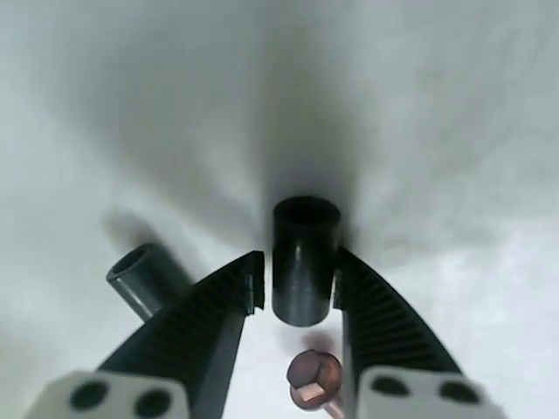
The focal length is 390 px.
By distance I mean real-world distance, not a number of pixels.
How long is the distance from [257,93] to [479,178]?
0.063 meters

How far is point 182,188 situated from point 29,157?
5.1cm

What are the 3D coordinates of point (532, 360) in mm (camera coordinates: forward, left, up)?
(139, -86, -53)

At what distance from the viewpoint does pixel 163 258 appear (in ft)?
0.454

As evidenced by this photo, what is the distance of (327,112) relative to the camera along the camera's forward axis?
102 millimetres

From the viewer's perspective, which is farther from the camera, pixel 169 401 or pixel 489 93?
pixel 489 93

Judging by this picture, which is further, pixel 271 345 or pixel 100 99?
pixel 271 345

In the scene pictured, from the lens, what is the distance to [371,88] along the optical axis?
0.319 ft

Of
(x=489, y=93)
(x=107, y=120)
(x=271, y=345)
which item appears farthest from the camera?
(x=271, y=345)

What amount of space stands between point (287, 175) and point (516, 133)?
6.0cm

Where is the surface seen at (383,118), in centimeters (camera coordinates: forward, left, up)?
(10.1, -2.4, 2.3)

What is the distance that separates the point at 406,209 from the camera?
0.115 m

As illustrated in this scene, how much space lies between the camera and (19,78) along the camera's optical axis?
0.364 feet

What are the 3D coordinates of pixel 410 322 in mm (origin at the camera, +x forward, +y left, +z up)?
(92, -29, -26)

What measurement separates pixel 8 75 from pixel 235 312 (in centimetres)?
9.3

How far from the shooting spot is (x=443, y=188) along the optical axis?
0.109m

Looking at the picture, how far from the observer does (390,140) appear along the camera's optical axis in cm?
10.4

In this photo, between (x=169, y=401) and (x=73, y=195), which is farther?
(x=73, y=195)

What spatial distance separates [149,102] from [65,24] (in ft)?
0.089

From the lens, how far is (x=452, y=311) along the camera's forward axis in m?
0.134

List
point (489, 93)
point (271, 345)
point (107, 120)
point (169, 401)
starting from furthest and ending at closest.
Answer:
point (271, 345), point (107, 120), point (489, 93), point (169, 401)

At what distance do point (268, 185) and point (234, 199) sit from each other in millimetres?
13

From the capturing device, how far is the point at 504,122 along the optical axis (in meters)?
0.096
